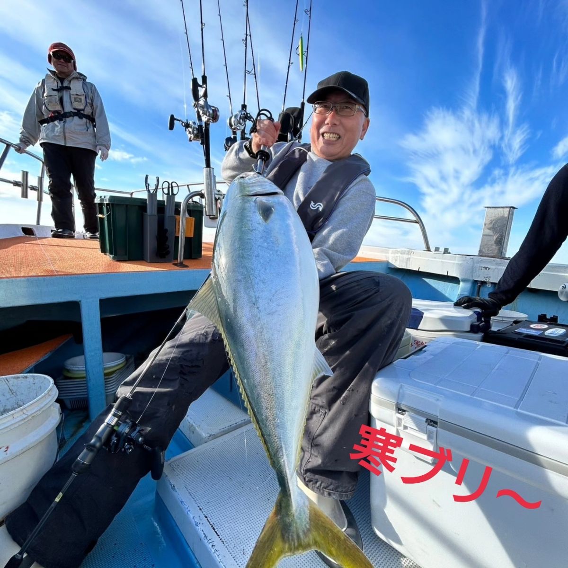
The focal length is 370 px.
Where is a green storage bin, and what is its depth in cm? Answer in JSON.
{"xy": [131, 227], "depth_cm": 173.8}
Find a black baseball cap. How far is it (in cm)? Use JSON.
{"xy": [343, 85], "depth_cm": 108.1}
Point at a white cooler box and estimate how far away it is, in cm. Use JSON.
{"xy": [442, 322], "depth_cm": 136.7}
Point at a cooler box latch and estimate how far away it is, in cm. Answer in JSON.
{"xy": [417, 432], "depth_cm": 75.5}
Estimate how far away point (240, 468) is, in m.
1.051
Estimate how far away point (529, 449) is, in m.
0.641
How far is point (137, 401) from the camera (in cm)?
95.1
